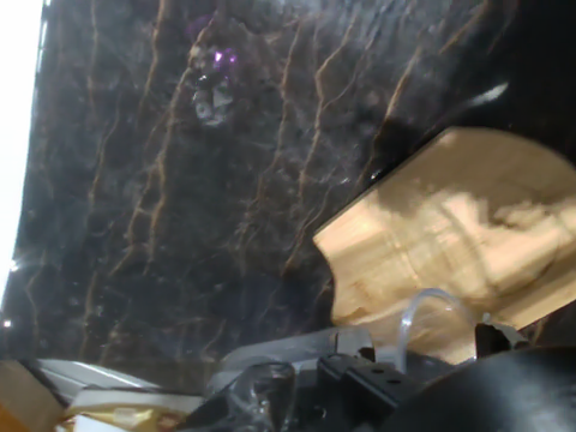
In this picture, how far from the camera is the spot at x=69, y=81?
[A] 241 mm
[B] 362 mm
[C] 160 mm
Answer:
B
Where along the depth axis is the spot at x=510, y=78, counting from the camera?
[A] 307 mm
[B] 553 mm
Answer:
A
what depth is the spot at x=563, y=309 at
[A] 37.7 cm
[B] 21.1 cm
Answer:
A
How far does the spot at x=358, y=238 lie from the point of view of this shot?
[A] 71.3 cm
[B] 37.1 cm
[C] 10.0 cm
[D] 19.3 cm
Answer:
B
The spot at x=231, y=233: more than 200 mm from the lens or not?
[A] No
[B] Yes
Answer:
B
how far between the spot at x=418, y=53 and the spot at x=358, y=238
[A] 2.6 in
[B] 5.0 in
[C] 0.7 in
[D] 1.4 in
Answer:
B
